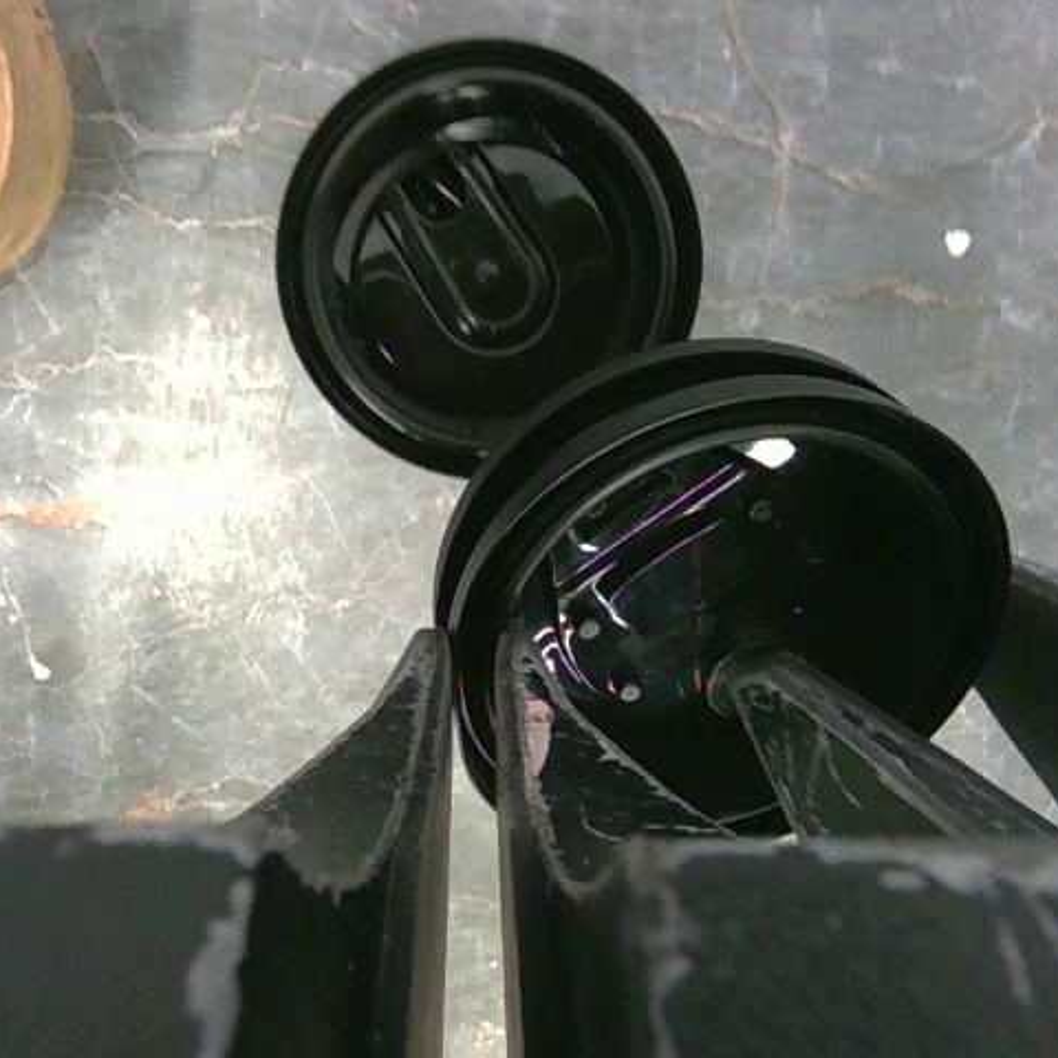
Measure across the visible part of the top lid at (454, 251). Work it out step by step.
Actual size ≈ 8.7 cm
Endpoints: (300, 351), (654, 123)
Size in the image = sqrt((654 - 300)^2 + (351 - 123)^2) = 421 px
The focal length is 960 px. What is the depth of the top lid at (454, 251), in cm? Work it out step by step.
Distance from the camera = focal length * actual size / size in the image = 960 * 8.7 / 421 = 19.8 cm
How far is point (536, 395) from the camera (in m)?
0.221
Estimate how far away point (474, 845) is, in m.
0.115
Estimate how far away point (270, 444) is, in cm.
26.4
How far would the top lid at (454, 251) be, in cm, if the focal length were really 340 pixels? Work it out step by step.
Distance from the camera = focal length * actual size / size in the image = 340 * 8.7 / 421 = 7.0 cm
